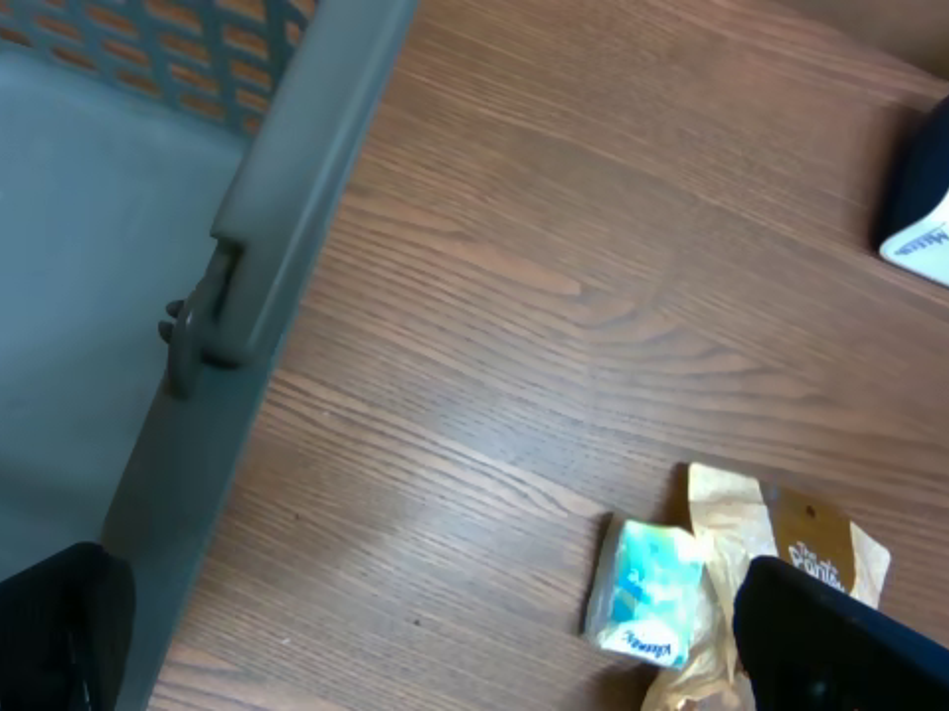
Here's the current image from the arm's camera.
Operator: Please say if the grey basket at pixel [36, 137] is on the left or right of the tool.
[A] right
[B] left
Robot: B
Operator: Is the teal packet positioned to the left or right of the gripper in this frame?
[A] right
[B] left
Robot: A
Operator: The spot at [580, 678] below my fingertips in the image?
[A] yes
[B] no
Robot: A
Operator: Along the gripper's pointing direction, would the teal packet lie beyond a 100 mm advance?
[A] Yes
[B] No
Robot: A
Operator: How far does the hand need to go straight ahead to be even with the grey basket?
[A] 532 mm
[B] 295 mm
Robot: B
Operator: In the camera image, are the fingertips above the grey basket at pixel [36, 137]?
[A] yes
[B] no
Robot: B
